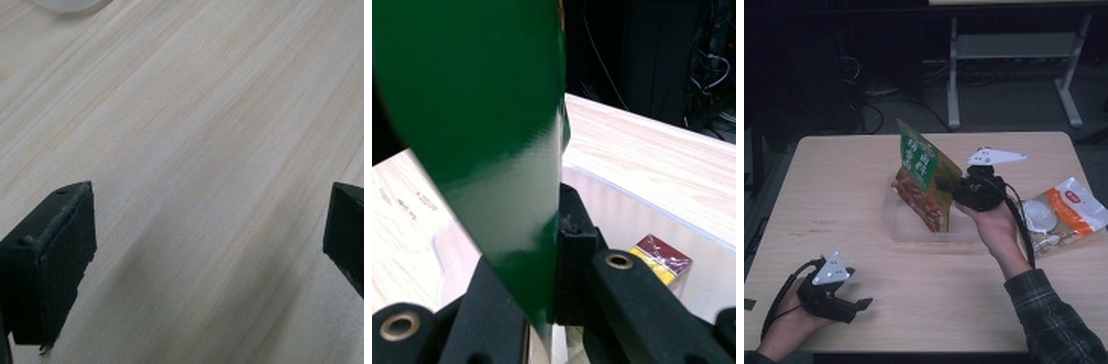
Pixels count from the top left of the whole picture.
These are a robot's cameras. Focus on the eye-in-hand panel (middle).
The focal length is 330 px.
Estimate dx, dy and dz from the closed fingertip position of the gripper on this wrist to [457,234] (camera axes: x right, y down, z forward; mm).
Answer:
(-66, 33, 129)

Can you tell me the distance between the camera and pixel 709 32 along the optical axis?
56.56 inches

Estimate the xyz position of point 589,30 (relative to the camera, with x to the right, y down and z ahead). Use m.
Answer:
(0.138, -0.605, 1.347)

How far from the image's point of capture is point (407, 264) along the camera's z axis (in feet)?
1.048

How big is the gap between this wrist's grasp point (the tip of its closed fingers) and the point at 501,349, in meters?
0.065

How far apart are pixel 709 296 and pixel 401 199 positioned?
0.343 m

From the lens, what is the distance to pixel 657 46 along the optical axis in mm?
1250

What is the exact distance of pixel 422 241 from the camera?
13.40 inches

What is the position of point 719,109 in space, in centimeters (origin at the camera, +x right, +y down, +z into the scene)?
(73.2, -32.2, 157.9)

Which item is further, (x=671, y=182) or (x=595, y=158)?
(x=595, y=158)

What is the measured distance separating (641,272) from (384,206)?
395 mm

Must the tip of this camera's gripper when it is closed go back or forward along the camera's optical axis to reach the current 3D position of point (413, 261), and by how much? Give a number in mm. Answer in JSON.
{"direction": "forward", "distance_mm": 209}

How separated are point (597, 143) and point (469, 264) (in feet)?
0.868

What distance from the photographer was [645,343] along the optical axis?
2.07 inches

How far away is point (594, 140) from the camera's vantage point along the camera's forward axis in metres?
0.466

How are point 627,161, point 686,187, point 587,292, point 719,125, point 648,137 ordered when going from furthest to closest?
point 719,125 → point 648,137 → point 627,161 → point 686,187 → point 587,292

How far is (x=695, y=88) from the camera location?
141.1 cm

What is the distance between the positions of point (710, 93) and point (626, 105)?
35.4 centimetres

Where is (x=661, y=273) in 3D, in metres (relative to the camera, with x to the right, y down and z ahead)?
(0.046, 0.040, 0.151)

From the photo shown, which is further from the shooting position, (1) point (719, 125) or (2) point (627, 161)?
(1) point (719, 125)

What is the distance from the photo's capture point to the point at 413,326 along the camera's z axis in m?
0.053

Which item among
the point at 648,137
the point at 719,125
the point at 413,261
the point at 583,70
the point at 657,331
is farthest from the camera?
the point at 719,125

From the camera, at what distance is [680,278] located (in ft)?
0.525

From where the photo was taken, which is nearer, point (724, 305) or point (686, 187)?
point (724, 305)

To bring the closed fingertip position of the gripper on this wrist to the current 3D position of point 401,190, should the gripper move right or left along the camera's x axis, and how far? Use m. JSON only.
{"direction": "left", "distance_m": 0.195}

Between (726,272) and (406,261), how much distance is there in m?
0.278

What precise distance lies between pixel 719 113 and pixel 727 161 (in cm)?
132.4
